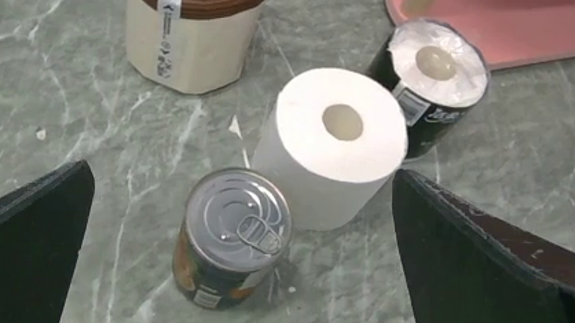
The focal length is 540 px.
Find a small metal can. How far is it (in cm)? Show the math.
Location: (237, 227)
Edge pixels: (182, 228), (283, 253)
Size in pixels = sqrt((283 - 182)^2 + (253 - 228)^2) = 104 px
Actual size ≈ 6.9 cm
Depth = focal length * actual size / size in pixels = 540 * 6.9 / 104 = 35.8 cm
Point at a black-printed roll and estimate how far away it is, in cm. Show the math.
Location: (435, 73)
Edge pixels: (384, 44), (458, 120)
Size in pixels = sqrt((458 - 384)^2 + (120 - 44)^2) = 106 px
Actual size ≈ 9.3 cm
Depth = focal length * actual size / size in pixels = 540 * 9.3 / 106 = 47.4 cm
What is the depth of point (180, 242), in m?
0.38
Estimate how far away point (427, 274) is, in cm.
11.6
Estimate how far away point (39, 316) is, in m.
0.12
